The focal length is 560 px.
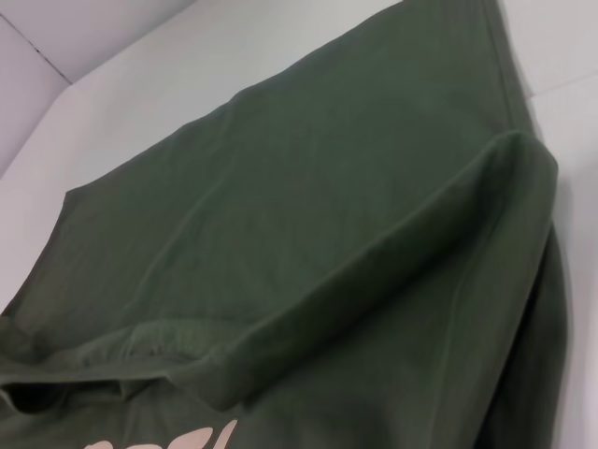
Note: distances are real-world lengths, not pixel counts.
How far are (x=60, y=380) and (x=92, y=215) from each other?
24.2 centimetres

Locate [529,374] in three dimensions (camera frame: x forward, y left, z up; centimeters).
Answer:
(23.4, -9.2, -6.0)

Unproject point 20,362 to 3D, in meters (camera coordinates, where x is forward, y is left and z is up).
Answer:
(0.486, 0.241, -0.115)

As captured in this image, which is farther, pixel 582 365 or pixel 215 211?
pixel 215 211

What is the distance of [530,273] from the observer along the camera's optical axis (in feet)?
0.841

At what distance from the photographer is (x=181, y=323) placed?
1.273 ft

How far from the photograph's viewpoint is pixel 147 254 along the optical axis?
48.8cm

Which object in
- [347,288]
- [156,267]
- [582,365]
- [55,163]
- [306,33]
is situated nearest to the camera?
[582,365]

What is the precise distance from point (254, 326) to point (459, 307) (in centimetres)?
11.3

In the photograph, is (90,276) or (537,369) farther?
(90,276)

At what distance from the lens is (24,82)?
107.8 centimetres

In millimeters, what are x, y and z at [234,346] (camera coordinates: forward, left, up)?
(317, 39, -67)

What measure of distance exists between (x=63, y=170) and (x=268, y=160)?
448mm

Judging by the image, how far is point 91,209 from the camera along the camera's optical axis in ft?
2.090

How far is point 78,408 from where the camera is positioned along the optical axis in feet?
1.308

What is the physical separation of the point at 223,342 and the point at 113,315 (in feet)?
0.485

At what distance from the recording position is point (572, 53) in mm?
338

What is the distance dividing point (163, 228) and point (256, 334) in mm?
219

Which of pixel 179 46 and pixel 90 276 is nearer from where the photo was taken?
pixel 90 276

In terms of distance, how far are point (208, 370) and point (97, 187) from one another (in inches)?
16.31

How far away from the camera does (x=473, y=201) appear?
0.293m

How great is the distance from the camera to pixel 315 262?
348 millimetres

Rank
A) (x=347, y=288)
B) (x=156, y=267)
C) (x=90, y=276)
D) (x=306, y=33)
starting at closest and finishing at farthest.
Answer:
(x=347, y=288)
(x=156, y=267)
(x=90, y=276)
(x=306, y=33)
